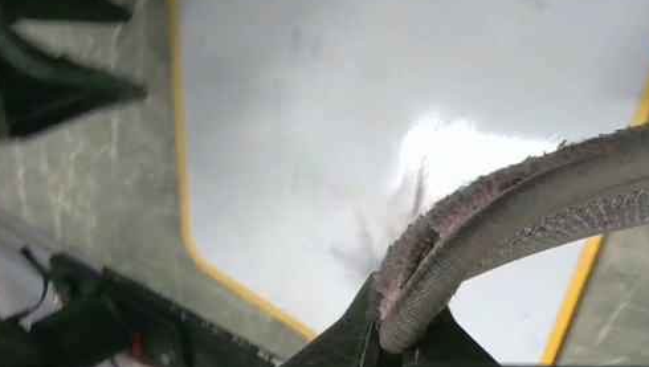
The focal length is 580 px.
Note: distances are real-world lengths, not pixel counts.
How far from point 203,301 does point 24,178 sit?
256 millimetres

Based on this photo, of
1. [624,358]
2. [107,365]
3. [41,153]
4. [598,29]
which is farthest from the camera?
[107,365]

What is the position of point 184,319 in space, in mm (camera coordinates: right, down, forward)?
(-115, 116, 507)

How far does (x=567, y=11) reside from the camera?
0.21m

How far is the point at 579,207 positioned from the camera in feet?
0.33

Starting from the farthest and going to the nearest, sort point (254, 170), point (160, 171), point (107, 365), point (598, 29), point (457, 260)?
point (107, 365) > point (160, 171) > point (254, 170) > point (598, 29) > point (457, 260)

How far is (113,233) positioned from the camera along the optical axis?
54.0 centimetres

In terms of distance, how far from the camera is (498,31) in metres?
0.23

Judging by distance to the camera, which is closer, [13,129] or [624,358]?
[624,358]

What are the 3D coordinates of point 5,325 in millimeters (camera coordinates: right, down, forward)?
(-253, 116, 510)

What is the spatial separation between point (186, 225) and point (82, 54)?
145mm

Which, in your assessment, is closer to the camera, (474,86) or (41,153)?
(474,86)

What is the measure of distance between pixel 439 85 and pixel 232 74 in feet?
0.46

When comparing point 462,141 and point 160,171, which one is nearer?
point 462,141

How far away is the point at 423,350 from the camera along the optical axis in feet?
0.29

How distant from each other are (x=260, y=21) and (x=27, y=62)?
0.11 meters

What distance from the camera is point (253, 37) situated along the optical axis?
33.4 centimetres

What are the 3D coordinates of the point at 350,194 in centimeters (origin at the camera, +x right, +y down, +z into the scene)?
(1.6, 0.6, 32.5)

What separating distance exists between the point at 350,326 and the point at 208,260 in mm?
357

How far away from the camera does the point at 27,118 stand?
1.131ft

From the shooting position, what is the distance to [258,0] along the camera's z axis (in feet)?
1.05

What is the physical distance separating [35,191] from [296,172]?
36.9cm

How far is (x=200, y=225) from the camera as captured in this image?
438 millimetres
